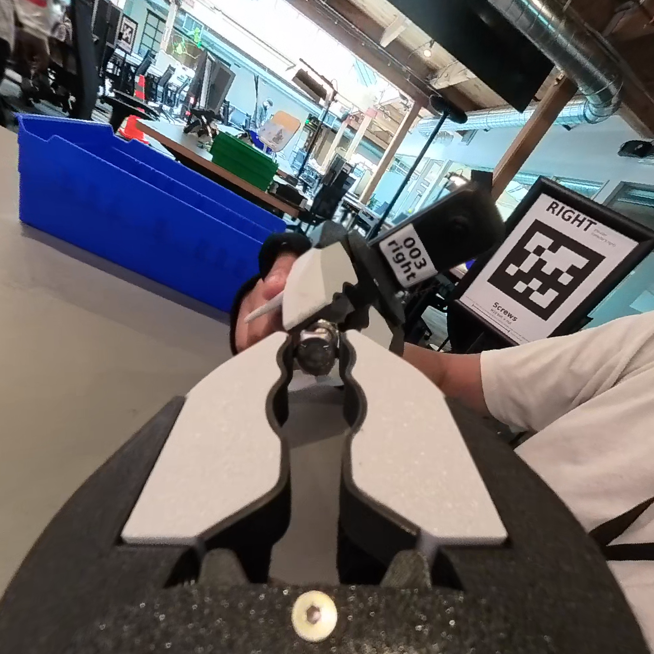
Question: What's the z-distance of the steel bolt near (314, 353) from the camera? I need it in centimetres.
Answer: I'd say 13.5 cm.

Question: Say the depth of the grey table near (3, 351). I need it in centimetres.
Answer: Roughly 24.2 cm.

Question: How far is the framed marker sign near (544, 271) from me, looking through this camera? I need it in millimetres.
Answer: About 774 mm.

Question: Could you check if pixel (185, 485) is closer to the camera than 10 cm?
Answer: Yes.

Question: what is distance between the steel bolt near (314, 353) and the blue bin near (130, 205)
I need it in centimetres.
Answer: Straight line: 35.1 cm.

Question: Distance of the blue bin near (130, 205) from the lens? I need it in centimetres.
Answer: Maybe 39.1 cm.

